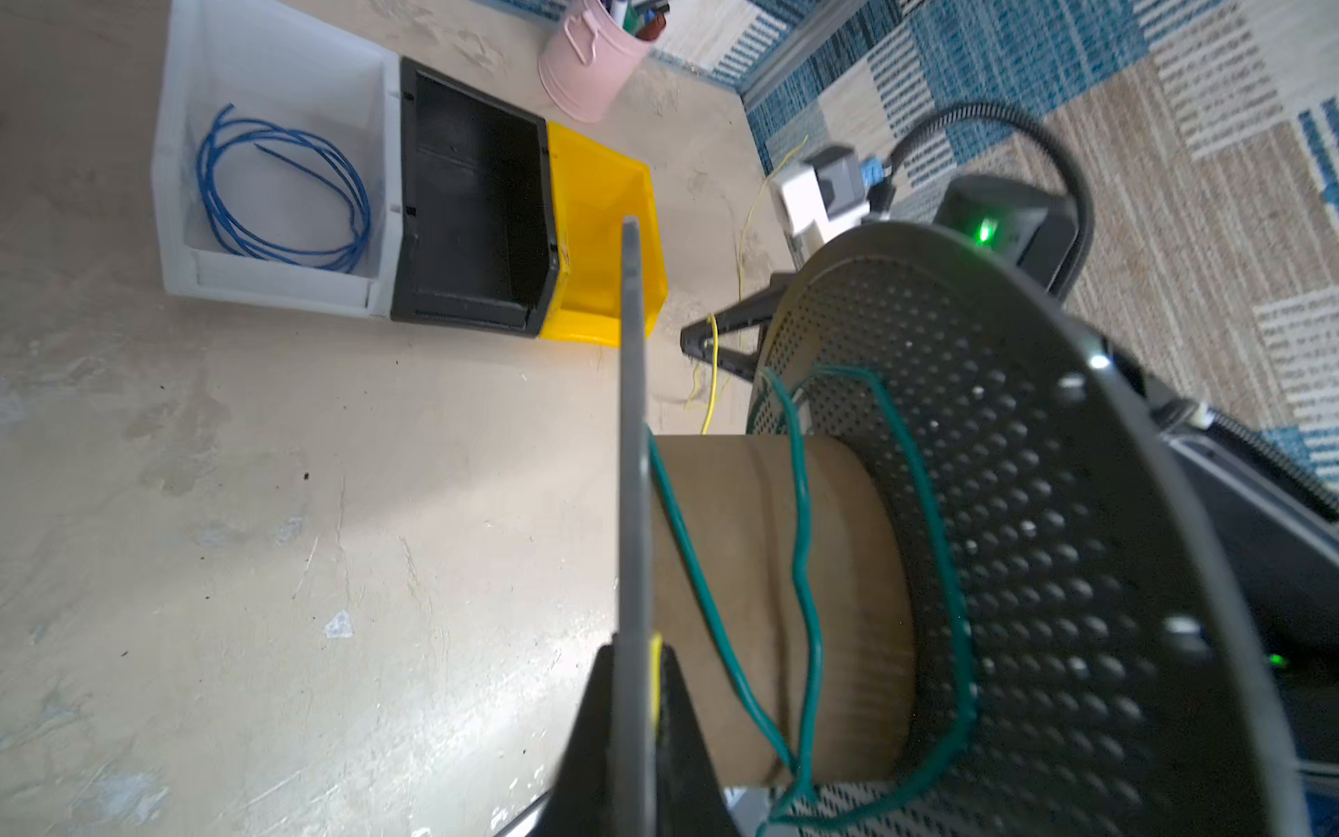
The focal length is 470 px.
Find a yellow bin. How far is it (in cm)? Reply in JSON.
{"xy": [602, 184], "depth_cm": 50.5}
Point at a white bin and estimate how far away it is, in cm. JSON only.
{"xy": [258, 56], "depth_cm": 31.9}
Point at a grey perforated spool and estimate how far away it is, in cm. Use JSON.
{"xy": [964, 347], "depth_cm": 8.9}
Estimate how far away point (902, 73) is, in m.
0.686
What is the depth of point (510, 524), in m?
0.403
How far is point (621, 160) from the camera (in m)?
0.479
